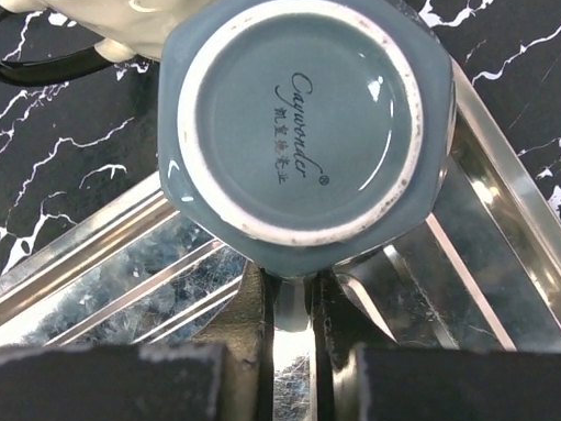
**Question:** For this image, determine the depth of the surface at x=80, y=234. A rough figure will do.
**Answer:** ~215 mm

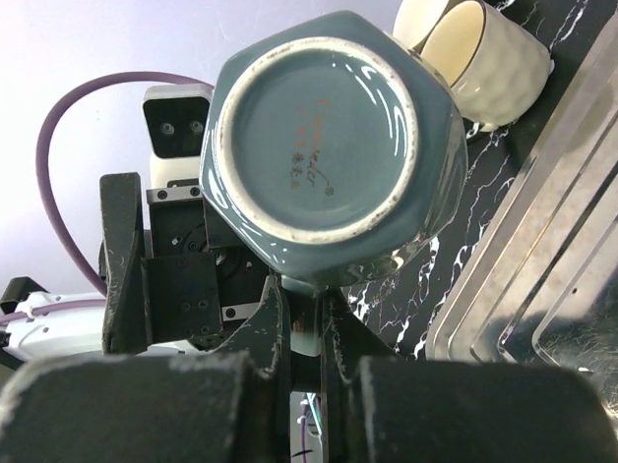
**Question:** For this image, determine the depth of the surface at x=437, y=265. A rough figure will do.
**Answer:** ~408 mm

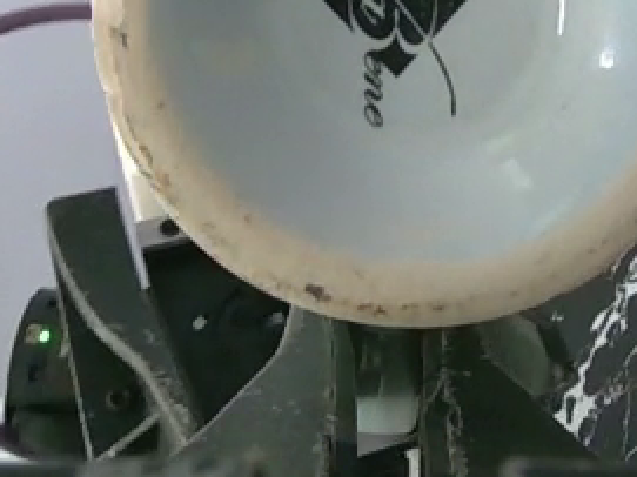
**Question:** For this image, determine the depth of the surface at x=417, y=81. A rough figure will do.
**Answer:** ~96 mm

